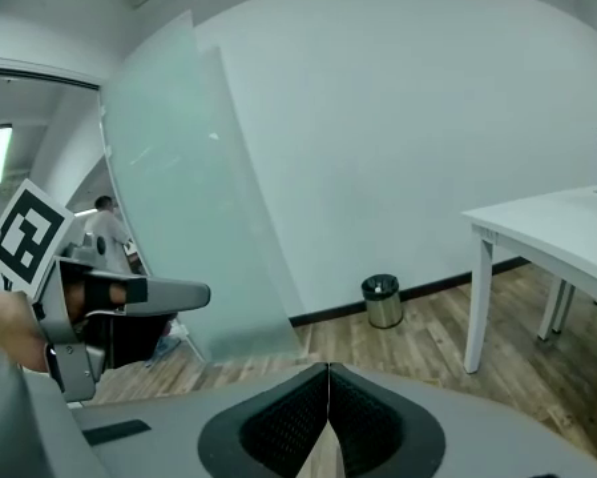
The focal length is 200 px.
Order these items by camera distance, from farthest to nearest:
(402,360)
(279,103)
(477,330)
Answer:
(279,103)
(402,360)
(477,330)

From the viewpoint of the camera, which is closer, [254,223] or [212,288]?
[212,288]

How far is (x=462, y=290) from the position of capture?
44.75 inches

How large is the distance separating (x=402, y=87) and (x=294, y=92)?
66.2 centimetres

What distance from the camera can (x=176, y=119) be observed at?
3.285 feet

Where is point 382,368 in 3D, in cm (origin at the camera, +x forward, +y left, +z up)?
(86.4, -42.5, -68.2)

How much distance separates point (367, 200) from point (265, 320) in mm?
989

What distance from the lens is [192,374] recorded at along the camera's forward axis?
4.339 ft

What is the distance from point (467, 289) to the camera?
3.689 ft

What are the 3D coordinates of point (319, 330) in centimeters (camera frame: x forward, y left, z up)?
(136.5, -14.1, -66.9)

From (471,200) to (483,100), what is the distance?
721mm

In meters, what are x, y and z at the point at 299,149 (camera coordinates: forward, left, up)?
(1.217, 0.003, 0.552)

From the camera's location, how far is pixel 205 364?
141.4 centimetres

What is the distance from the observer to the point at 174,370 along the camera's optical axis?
4.685 ft

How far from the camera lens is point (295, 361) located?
45.44 inches

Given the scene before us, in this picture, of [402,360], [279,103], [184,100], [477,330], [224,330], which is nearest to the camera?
[477,330]

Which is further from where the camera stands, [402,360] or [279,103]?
[279,103]

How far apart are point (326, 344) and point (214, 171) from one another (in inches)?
48.23

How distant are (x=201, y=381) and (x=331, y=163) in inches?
68.89

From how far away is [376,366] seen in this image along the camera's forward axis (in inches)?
34.86

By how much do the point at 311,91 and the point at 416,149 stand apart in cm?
74.0

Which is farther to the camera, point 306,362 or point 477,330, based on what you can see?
point 306,362

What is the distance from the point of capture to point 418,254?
1225 mm
